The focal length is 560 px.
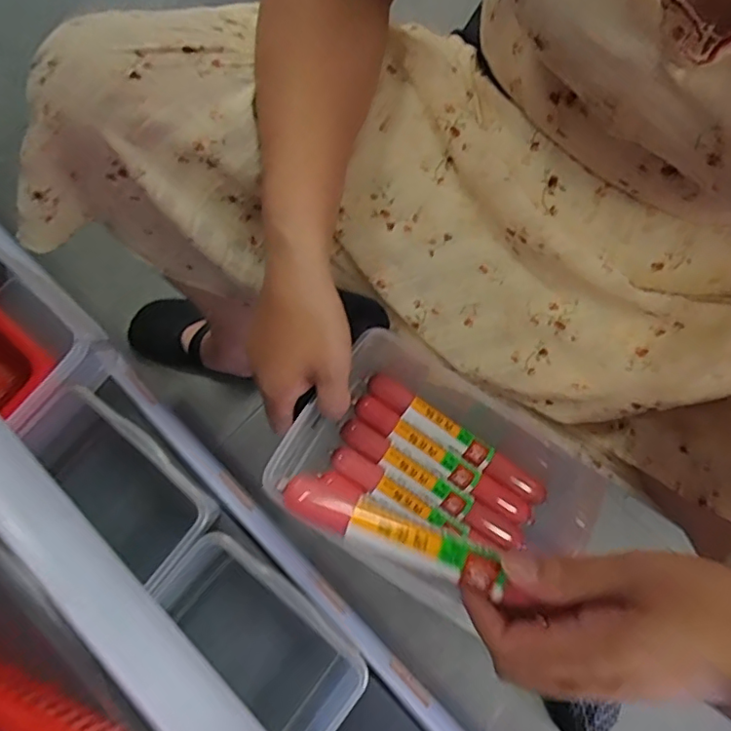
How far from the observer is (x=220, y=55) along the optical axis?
384mm

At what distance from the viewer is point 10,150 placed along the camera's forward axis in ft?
3.292

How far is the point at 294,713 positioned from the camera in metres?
0.567

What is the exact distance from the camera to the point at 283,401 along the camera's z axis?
0.384m

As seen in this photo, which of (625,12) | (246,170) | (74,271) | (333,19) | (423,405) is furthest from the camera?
(74,271)

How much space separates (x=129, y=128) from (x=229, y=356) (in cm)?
35.9

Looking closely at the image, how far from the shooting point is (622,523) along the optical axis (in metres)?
0.489

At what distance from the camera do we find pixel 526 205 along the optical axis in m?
0.396

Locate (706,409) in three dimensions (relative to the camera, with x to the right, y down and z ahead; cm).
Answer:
(25.2, 3.3, 41.5)

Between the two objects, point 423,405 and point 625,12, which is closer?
point 625,12

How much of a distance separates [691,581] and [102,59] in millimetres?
445

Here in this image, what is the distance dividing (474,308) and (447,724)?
426 millimetres

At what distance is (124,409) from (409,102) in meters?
0.441

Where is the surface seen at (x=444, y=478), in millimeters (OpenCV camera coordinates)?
(65, 92, 458)

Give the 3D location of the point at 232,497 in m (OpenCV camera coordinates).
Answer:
(-0.147, 0.146, 0.619)

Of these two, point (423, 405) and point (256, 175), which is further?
point (423, 405)

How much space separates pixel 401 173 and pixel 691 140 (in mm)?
229

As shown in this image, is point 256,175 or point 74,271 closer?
point 256,175

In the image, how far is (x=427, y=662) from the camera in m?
0.749

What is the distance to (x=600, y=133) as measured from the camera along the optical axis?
0.340 metres

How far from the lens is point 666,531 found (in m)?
0.474

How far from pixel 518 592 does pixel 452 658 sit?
562mm

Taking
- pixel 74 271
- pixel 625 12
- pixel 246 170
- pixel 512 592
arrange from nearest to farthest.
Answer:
pixel 625 12 → pixel 512 592 → pixel 246 170 → pixel 74 271
